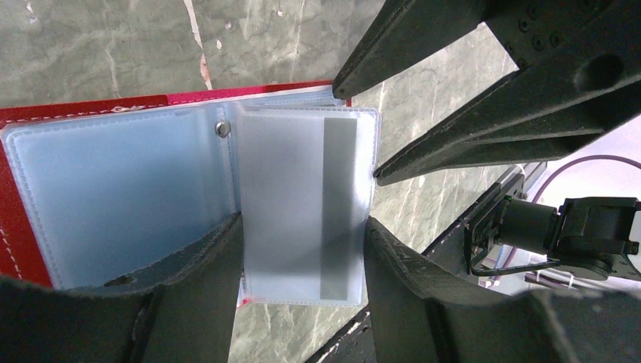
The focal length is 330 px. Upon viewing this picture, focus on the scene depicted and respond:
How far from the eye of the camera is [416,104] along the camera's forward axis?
9.91 inches

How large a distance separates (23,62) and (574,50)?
151 mm

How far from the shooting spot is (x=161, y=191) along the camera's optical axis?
0.409ft

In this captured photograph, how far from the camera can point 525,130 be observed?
0.11 meters

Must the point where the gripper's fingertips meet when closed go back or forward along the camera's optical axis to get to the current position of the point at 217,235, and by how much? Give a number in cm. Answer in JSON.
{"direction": "back", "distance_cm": 3.6}

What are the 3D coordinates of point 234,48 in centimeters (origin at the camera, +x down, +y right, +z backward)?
(-5.8, -3.6, -13.9)

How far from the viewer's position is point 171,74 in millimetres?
123

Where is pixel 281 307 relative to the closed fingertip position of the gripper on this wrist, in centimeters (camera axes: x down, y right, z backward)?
(5.4, -1.6, -3.9)

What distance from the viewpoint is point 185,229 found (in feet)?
0.44

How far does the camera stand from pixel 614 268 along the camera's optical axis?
0.34 meters

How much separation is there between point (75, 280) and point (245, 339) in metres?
0.09

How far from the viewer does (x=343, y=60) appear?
7.35 inches

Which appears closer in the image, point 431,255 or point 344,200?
point 344,200

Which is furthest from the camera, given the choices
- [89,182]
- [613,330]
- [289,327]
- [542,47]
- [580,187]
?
[580,187]

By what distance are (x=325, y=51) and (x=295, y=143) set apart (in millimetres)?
74

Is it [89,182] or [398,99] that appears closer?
[89,182]

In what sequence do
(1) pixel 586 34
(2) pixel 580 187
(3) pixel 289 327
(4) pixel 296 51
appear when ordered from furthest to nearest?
(2) pixel 580 187 > (3) pixel 289 327 > (4) pixel 296 51 > (1) pixel 586 34

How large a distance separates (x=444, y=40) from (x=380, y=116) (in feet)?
0.25

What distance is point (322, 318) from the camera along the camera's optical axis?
21.8 cm

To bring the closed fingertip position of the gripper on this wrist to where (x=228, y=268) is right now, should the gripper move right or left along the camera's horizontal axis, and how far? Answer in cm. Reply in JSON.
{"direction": "left", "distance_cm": 2.5}

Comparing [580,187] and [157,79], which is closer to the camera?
[157,79]

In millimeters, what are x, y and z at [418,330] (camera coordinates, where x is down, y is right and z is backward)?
(30, 20, -67)

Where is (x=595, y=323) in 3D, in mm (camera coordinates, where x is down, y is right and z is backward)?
(14, 27, -31)

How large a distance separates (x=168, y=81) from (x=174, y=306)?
0.09 metres

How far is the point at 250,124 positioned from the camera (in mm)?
128

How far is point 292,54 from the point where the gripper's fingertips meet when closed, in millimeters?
82

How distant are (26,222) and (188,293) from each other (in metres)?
0.06
